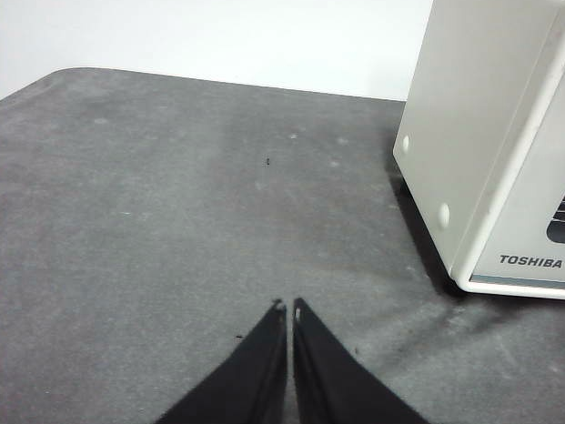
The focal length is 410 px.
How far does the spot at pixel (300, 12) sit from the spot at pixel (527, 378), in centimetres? 57.0 centimetres
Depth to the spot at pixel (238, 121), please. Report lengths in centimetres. 55.7 centimetres
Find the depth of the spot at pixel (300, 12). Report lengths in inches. 24.9 inches
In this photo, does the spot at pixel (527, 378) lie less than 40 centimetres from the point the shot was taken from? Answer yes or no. Yes
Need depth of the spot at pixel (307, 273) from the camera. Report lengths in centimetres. 31.3 centimetres
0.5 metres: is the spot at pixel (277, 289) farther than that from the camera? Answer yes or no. No
